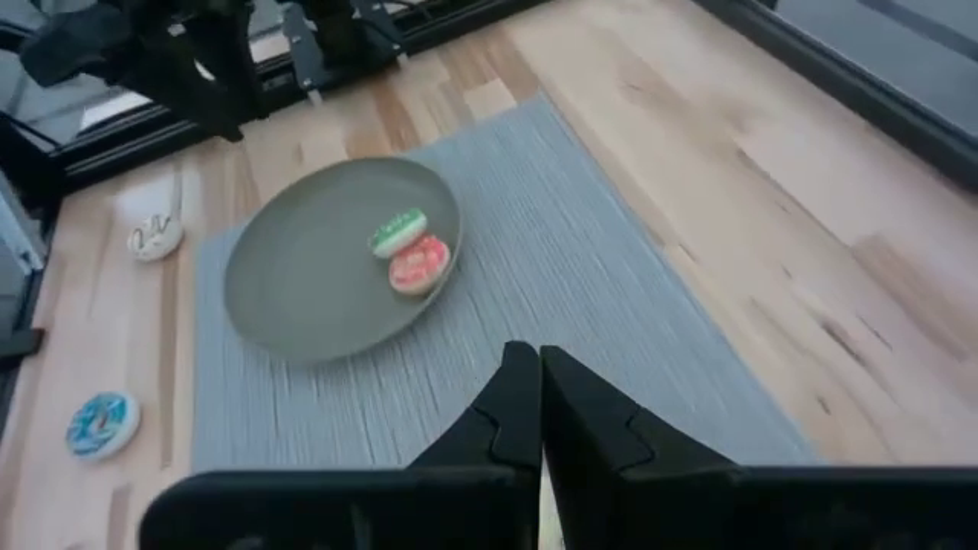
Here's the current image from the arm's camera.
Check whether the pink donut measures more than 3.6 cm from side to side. yes
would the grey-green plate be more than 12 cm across yes
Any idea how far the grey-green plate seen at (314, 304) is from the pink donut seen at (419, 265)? 9.2 cm
